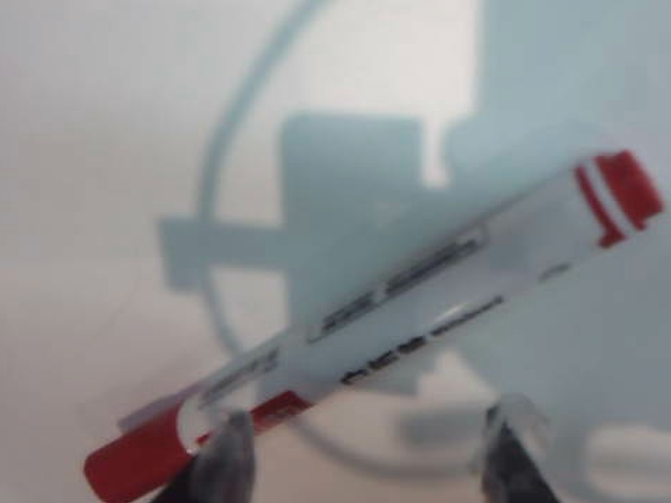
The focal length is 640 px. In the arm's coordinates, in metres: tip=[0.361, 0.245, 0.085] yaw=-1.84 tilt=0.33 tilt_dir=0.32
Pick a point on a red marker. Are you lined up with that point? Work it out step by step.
Red marker: at (372, 325)
Going straight down, the gripper lands at: (411, 324)
Offset right in the picture ≈ -0.008 m
Offset up in the picture ≈ -0.001 m
Picture right, in the arm's axes = (cos(yaw), sin(yaw)) = (cos(-1.84), sin(-1.84)) = (-0.266, -0.964)
Picture up, in the arm's axes = (-sin(yaw), cos(yaw)) = (0.964, -0.266)
Move = offset right × picture right + offset up × picture up = -0.008 × (-0.266, -0.964) + (-0.001) × (0.964, -0.266) = (0.001, 0.008) m
Target = tip + move = (0.361, 0.245) + (0.001, 0.008) = (0.362, 0.253) m
Length of the move = √(0.001² + 0.008²) = 0.008 m
Lined up (within 0.02 m)? 0.008 < 0.02, so yes
